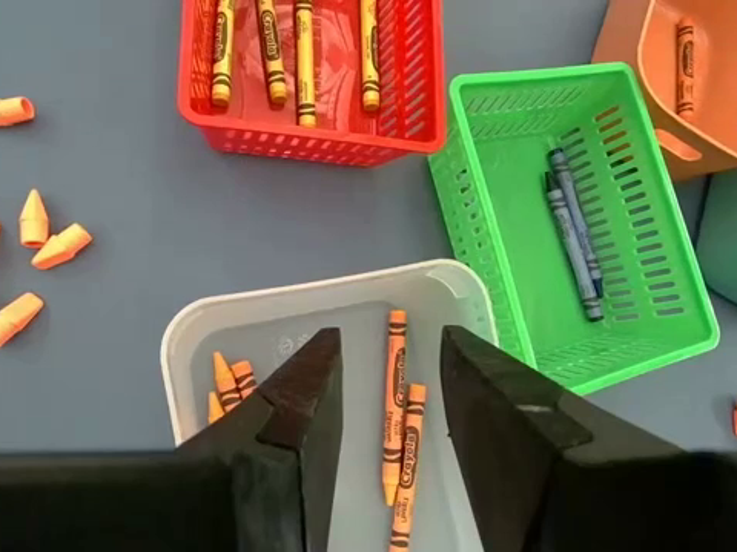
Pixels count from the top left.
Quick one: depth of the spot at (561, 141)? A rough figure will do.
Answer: Roughly 30 centimeters.
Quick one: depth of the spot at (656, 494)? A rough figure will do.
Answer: Roughly 4 centimeters.
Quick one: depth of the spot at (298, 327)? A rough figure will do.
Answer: Roughly 24 centimeters.
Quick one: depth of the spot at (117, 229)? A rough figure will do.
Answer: Roughly 22 centimeters.
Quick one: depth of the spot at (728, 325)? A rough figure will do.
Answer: Roughly 33 centimeters.
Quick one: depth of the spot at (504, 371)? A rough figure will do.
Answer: Roughly 8 centimeters.
